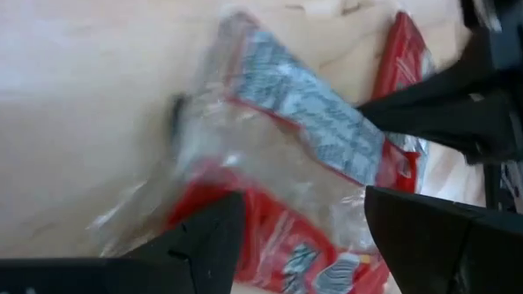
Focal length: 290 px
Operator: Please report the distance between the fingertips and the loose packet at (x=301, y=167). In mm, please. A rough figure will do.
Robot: 30
